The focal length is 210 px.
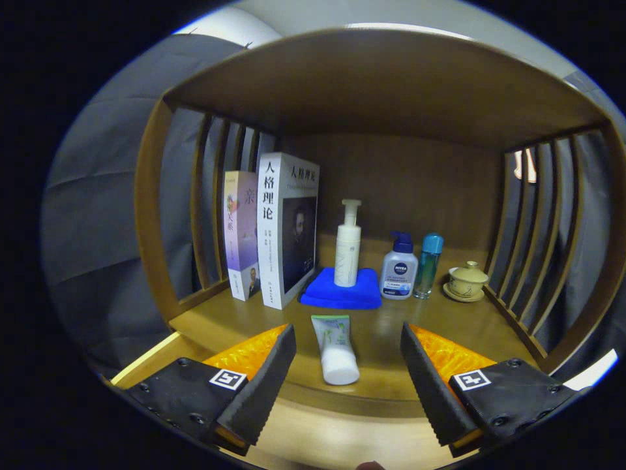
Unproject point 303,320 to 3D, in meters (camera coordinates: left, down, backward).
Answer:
(0.018, 0.142, -0.292)

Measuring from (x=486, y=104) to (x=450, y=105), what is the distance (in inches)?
2.25

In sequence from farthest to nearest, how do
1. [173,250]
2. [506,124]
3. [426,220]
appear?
1. [173,250]
2. [426,220]
3. [506,124]

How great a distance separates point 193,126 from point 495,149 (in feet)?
3.454

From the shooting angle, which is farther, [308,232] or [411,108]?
[308,232]

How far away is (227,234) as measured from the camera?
325mm

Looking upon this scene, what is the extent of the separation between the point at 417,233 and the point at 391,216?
0.068 meters

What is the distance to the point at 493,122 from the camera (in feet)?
0.655

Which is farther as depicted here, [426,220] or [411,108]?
[426,220]

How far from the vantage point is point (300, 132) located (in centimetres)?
43.2

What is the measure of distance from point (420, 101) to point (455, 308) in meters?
0.395

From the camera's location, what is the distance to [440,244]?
30.0 centimetres

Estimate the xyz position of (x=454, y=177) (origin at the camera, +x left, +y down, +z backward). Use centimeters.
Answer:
(-27.8, -14.0, -34.9)

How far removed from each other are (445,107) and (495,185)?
0.236 m

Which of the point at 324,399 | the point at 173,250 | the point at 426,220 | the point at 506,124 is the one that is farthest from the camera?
the point at 173,250

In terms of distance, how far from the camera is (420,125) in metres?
0.306

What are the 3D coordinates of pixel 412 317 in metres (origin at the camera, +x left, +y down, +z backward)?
(-0.149, 0.148, -0.282)

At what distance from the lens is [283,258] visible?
0.323 meters

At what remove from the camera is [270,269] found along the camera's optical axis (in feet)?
1.038

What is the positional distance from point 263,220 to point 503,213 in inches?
17.70

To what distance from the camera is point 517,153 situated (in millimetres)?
245

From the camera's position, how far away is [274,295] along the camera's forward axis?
0.323 m

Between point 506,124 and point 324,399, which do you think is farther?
point 506,124
